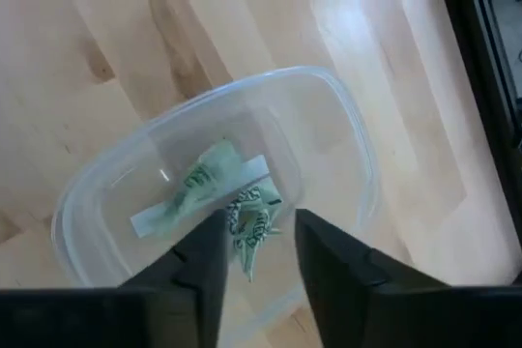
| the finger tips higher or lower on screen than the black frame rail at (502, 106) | lower |
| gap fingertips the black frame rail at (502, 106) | 11.1 in |
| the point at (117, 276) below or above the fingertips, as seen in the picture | below |
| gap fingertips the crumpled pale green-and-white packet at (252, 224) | 2.3 in |
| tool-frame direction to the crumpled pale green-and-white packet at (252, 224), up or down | down |
